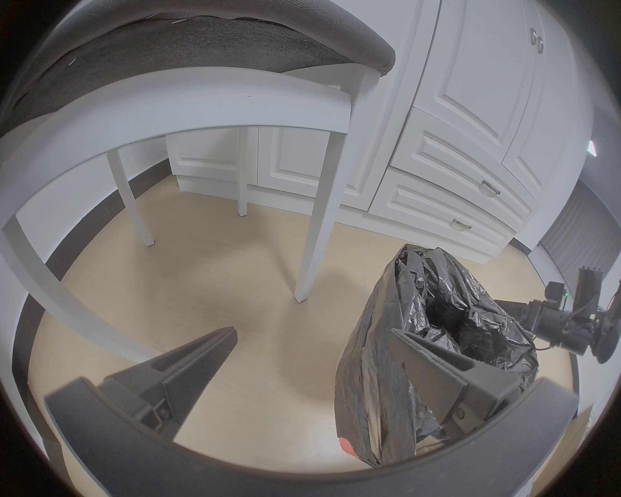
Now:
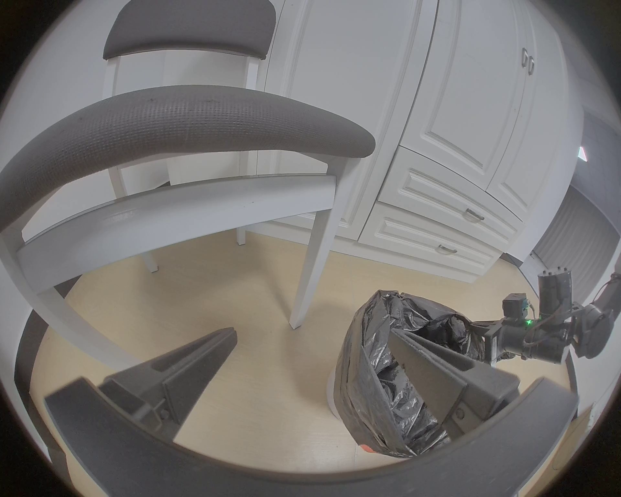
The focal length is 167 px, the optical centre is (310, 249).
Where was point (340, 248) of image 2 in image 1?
[349, 220]
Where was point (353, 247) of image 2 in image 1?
[362, 218]
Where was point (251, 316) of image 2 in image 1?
[252, 288]
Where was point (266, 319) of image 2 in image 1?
[269, 292]
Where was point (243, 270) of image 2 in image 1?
[245, 242]
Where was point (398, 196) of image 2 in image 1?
[412, 162]
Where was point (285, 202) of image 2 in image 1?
[291, 108]
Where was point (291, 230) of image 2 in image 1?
[296, 200]
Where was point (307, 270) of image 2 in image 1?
[316, 223]
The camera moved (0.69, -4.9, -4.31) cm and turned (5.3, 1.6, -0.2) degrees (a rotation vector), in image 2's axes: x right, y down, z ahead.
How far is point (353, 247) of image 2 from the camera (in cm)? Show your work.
In image 1: (362, 218)
Lens distortion: small
With the camera's turn undone = (362, 218) rotated by (-5.3, -1.6, 0.2) degrees = (356, 234)
Disparity in y = 234 - 247 = -13 px
Pixels from centre = 234 - 249 = -15 px
Depth = (focal length · move down - pixels from centre · move ahead) / disparity = (167 · (-4.9) - (-15) · (-4.31)) / (-13) = (-818.3 - 64.65) / (-13) = -882.95 / (-13) = 67.9 cm
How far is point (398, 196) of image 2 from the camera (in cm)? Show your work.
In image 1: (412, 162)
Lens distortion: too large to triangulate
Depth by eye ≈ 49.0 cm
